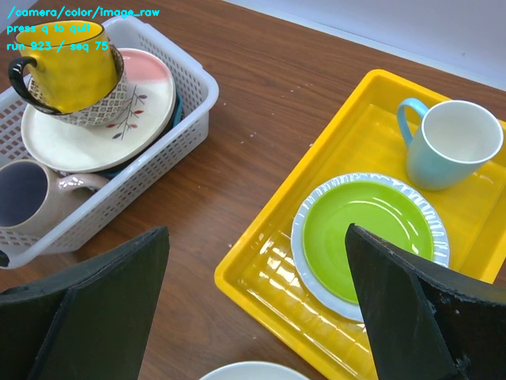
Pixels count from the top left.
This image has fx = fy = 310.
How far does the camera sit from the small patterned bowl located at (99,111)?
35.8cm.

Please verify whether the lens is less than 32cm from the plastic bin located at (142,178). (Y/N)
N.

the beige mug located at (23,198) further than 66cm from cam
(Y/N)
N.

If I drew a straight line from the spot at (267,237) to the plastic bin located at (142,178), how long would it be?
19.1cm.

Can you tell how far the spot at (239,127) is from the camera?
50.7cm.

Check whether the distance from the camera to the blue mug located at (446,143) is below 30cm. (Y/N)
N.

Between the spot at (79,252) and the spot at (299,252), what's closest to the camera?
The spot at (299,252).

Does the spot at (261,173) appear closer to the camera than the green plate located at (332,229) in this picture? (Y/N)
N.

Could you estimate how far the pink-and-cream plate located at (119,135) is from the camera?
39.5cm.

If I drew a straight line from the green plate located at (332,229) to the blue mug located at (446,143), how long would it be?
18.0cm.

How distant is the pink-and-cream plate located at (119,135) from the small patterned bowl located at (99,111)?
4.2cm.

